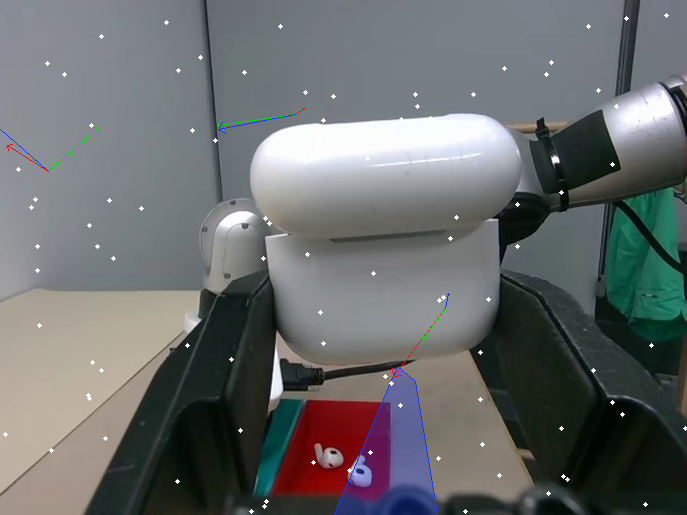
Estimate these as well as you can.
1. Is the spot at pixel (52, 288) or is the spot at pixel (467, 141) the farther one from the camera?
spot at pixel (52, 288)
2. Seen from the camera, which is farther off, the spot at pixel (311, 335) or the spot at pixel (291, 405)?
spot at pixel (291, 405)
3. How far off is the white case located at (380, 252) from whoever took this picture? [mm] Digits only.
87
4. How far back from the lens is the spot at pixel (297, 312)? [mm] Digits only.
90
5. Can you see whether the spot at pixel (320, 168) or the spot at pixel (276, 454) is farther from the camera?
spot at pixel (276, 454)
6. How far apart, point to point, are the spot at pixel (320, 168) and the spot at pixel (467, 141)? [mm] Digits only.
27
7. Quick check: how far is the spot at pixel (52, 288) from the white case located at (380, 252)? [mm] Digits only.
893
